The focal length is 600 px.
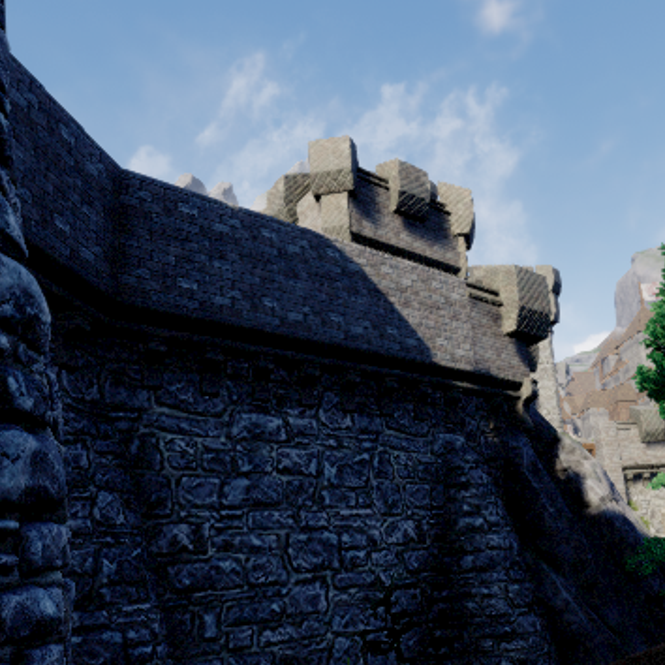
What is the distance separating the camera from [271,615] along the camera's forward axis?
10560 millimetres

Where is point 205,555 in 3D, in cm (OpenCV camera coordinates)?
(-219, 392, 1043)

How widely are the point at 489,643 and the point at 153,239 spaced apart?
10.2m

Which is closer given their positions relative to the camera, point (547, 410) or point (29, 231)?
point (29, 231)

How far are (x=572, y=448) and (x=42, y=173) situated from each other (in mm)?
13815

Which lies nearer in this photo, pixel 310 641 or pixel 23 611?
pixel 23 611

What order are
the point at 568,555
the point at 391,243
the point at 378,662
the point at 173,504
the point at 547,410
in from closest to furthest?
the point at 173,504, the point at 378,662, the point at 568,555, the point at 391,243, the point at 547,410

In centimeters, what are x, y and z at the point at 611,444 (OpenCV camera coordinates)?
(1554, 618, 3110)

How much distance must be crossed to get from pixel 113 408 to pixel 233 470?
7.46 feet

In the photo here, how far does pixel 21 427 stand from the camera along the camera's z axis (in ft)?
12.5

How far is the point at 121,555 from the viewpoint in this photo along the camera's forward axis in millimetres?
8913

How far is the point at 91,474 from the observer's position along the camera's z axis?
948 centimetres

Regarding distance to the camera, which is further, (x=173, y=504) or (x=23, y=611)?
(x=173, y=504)

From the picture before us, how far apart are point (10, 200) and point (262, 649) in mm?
8624

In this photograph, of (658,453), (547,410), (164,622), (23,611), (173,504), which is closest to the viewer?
(23,611)

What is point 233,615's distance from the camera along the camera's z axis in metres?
10.3

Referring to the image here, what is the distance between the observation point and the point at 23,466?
137 inches

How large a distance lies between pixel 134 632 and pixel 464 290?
10936 mm

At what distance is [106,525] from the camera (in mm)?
9095

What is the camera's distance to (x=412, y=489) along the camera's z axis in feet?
43.2

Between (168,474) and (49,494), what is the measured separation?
23.4ft

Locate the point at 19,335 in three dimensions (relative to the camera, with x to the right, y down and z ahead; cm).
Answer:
(-184, 7, 399)

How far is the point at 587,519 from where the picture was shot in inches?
590
